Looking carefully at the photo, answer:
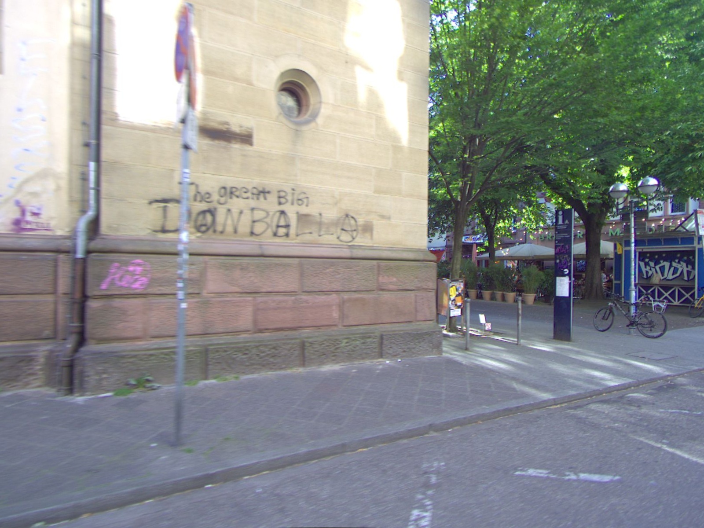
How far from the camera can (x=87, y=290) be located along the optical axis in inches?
185

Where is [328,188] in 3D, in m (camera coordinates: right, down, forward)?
(-0.36, -1.09, 6.53)

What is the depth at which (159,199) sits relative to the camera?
5204 millimetres

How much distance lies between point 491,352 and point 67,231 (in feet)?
22.0

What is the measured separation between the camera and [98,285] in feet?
15.5

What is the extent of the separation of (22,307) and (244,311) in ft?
8.21

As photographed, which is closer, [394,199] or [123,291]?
[123,291]

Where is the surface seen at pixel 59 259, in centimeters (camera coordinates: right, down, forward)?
(-340, -5, 487)

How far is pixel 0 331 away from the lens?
15.3 feet

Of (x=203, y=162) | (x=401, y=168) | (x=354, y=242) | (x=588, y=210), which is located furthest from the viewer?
(x=588, y=210)

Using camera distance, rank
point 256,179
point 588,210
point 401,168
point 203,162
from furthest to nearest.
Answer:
1. point 588,210
2. point 401,168
3. point 256,179
4. point 203,162

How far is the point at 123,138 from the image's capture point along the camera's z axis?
501 cm

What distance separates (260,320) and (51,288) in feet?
8.17

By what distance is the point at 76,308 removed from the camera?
4.79 m

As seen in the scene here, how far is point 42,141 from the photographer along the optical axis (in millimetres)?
4947

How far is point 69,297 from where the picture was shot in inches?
190

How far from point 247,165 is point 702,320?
14489mm

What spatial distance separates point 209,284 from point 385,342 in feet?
9.49

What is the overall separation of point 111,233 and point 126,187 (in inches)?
21.8

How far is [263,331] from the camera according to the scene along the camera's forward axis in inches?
229

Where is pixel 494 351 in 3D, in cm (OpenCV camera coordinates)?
(254, 150, 787)

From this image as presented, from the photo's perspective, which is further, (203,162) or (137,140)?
(203,162)
